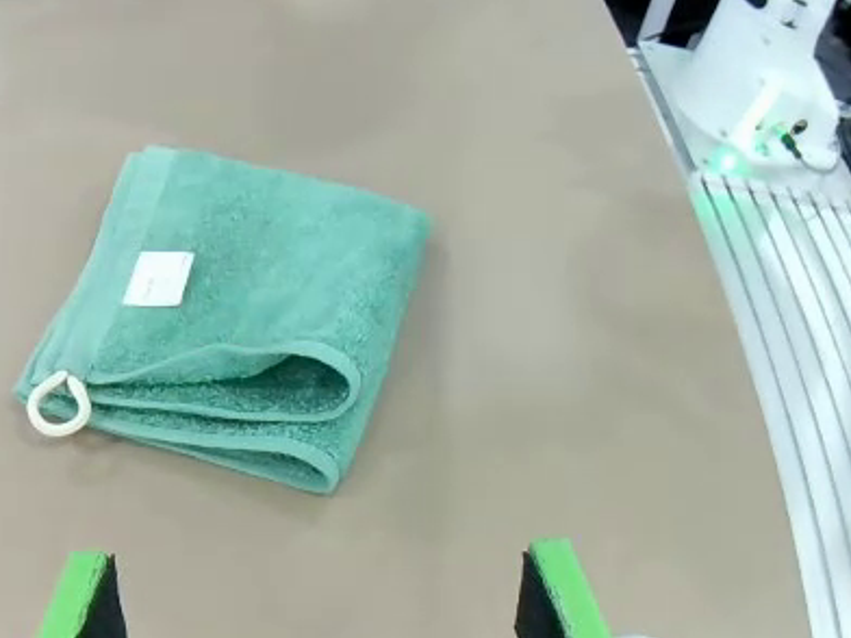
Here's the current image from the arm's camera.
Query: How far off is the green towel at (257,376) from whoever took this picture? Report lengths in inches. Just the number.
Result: 14.5
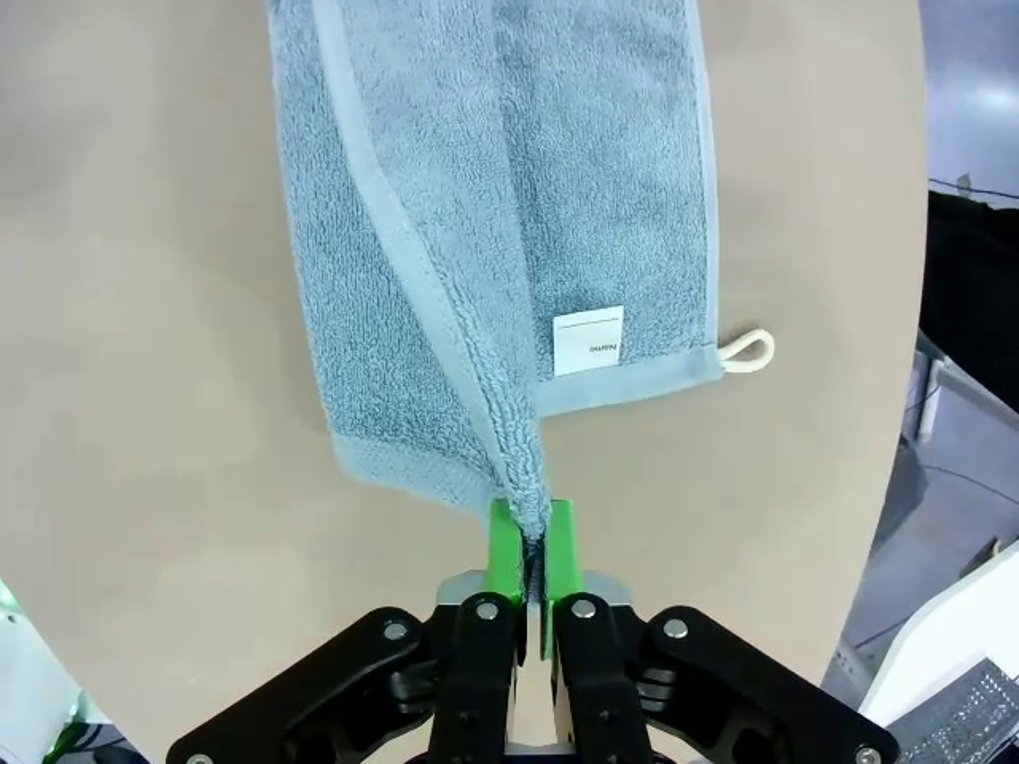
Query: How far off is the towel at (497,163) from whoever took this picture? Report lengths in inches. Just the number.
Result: 8.3
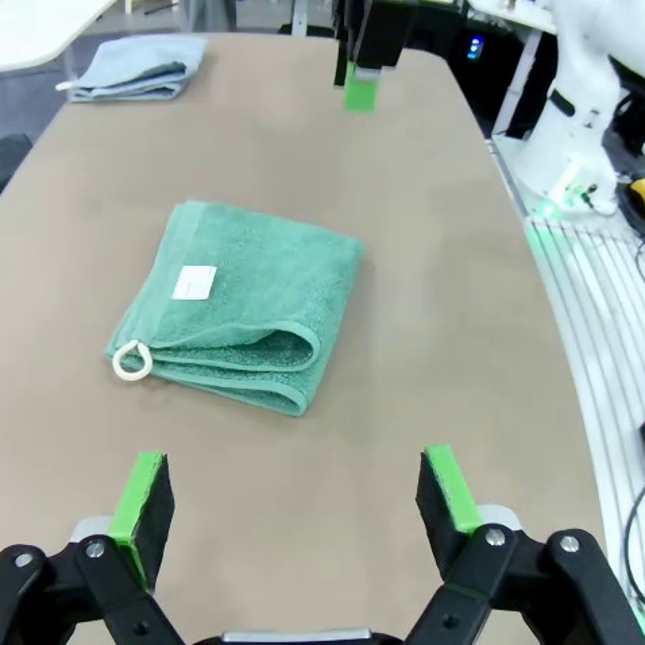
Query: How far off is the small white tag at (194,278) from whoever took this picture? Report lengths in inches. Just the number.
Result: 15.5
